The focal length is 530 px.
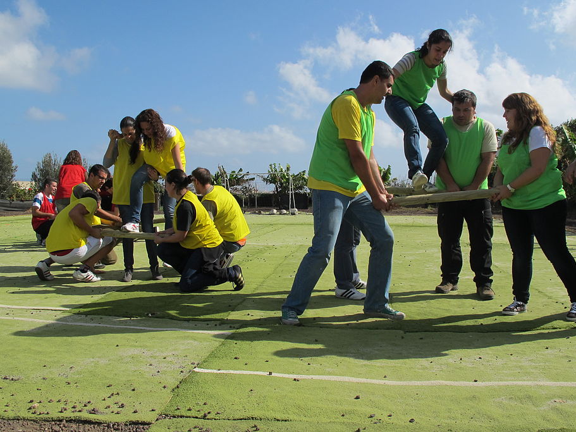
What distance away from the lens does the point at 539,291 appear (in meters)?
5.15

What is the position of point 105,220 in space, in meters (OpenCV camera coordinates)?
(-2.27, 0.06, 6.65)

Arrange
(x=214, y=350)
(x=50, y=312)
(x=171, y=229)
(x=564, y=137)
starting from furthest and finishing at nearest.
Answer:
(x=564, y=137) → (x=171, y=229) → (x=50, y=312) → (x=214, y=350)

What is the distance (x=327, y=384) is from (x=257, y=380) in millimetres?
377

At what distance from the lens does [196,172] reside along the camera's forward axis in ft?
19.2

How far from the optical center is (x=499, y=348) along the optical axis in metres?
3.44

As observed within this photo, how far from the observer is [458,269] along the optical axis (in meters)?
5.19

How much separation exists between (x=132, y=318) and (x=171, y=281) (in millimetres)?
1692

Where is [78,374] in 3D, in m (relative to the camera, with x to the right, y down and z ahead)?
(-1.18, 0.89, 3.00)

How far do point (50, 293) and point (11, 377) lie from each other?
8.49ft

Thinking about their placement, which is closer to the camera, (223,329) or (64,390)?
(64,390)

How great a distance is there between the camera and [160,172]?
20.1 ft

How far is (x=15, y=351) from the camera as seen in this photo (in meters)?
3.42

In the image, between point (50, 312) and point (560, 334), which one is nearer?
point (560, 334)

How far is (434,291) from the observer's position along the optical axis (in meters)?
5.26

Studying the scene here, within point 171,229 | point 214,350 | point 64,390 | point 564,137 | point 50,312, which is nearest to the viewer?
point 64,390

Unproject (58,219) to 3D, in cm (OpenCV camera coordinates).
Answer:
(-260, 4, 606)

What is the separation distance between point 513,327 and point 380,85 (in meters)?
2.04

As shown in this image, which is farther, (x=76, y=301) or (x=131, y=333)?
(x=76, y=301)

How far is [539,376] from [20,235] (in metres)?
11.8

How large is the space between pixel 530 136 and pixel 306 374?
8.38 ft

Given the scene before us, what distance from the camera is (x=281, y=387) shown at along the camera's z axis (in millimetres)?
2774

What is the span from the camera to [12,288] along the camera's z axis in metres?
5.68
